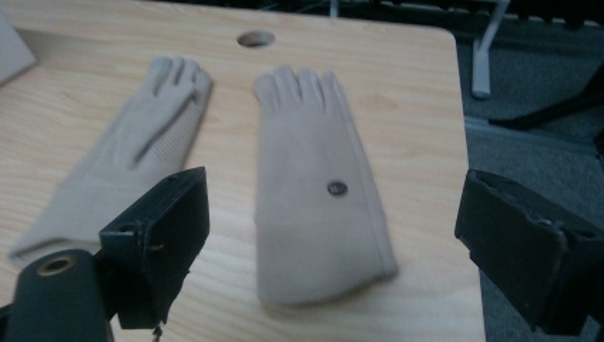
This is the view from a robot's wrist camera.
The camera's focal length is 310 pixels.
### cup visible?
nope

